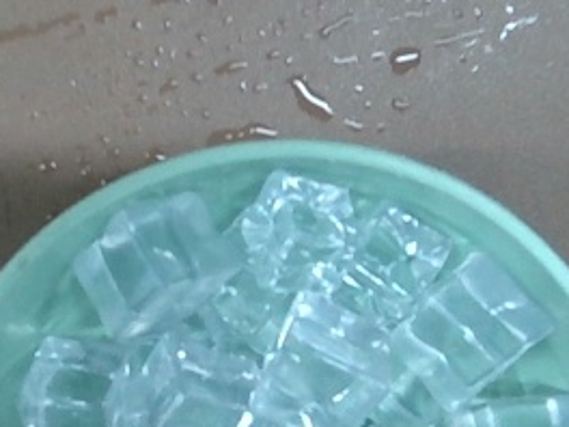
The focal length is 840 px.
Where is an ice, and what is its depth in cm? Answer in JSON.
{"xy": [160, 259], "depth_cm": 16.0}
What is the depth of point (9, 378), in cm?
16.2
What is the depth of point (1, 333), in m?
0.15
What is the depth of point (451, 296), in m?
0.17
